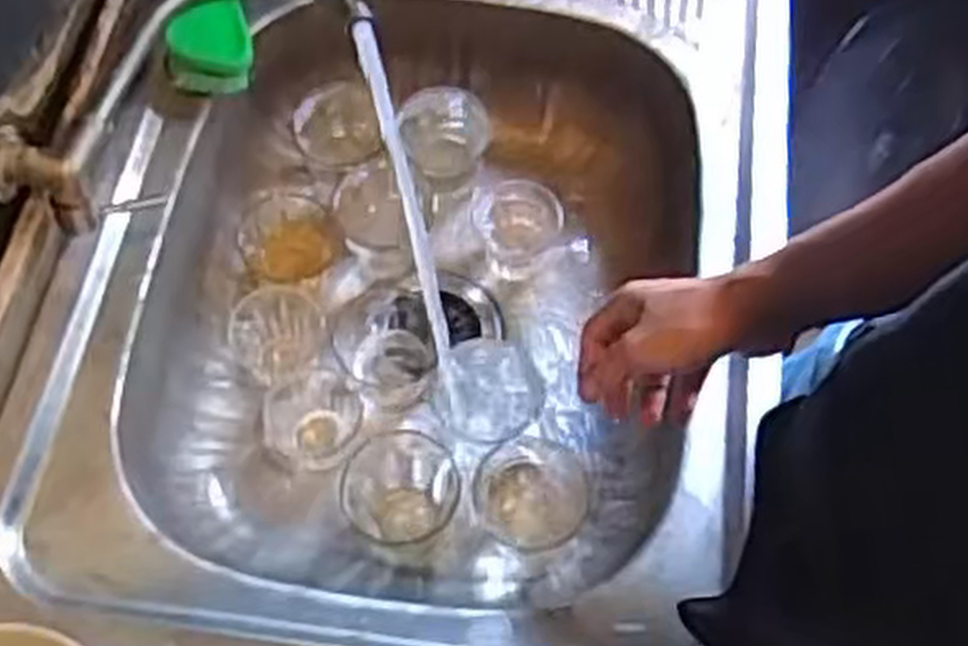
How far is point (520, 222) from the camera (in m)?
0.906
